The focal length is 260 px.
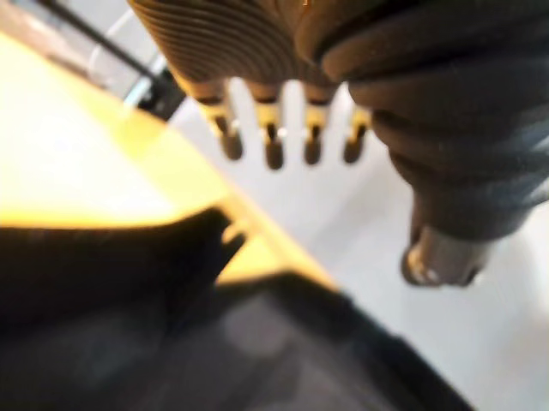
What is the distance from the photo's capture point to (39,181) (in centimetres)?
11.7

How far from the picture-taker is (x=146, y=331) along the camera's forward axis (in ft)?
0.333

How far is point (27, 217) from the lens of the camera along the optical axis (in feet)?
0.311

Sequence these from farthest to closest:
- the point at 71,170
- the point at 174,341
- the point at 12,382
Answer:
the point at 71,170 > the point at 174,341 > the point at 12,382

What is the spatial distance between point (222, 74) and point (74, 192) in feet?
0.294

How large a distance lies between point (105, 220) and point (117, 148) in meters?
0.117

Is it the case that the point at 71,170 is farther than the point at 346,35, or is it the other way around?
the point at 71,170

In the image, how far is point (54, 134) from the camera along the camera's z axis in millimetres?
160

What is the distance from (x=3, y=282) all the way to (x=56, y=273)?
1.3 cm

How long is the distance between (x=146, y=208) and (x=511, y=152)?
0.180m

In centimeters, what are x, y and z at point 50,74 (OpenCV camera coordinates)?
(-21.4, -12.8, 23.8)

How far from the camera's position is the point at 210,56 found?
12.3 centimetres

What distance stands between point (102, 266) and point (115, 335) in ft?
0.084

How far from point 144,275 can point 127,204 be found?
0.055 metres

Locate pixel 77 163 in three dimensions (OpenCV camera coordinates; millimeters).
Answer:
(-117, -29, 149)

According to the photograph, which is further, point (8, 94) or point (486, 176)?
point (8, 94)

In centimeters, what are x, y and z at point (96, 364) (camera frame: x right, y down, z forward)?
(-6.1, 4.9, 8.5)

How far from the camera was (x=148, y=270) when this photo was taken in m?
0.110

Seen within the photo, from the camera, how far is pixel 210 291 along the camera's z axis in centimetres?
11.2

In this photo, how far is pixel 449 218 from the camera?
153 mm

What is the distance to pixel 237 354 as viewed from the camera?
0.318ft

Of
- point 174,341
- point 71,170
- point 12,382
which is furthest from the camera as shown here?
point 71,170
